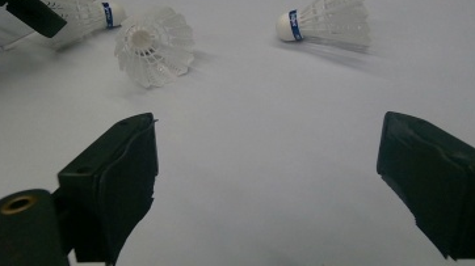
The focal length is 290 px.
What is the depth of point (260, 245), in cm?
14.0
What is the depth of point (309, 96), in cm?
21.0
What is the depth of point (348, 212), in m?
0.147
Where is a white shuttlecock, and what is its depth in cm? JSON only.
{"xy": [154, 53], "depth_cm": 22.5}
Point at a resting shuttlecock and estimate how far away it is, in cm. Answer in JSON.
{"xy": [89, 16], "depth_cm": 30.0}
